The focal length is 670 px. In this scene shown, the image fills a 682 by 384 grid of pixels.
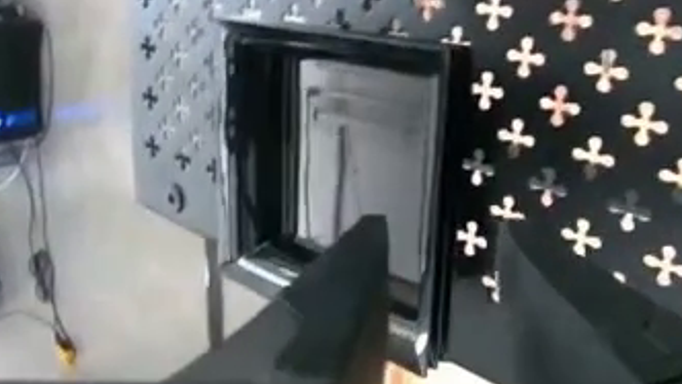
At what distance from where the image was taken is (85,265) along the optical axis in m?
2.57

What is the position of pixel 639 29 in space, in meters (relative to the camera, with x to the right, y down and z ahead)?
(0.050, -0.027, 0.106)

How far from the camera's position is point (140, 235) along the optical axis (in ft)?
7.34

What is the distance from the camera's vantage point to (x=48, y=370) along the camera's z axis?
9.915 ft

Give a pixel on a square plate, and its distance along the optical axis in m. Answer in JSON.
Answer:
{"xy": [337, 163], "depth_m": 0.161}

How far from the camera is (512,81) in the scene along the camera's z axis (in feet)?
0.41

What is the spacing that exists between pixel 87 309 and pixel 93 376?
29.9 centimetres

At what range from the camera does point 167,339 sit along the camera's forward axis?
2273 millimetres

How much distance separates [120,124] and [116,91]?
0.10 metres

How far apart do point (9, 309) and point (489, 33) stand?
346.0cm

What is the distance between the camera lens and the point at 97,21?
209.8cm

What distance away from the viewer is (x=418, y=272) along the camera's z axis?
149mm

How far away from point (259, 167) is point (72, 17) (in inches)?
89.04

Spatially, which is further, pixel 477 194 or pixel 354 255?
pixel 477 194

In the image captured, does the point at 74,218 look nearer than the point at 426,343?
No

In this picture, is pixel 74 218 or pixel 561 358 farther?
pixel 74 218

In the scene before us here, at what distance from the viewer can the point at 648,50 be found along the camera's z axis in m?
0.11

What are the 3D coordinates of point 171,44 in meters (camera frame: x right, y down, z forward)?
(-0.050, -0.044, 0.199)
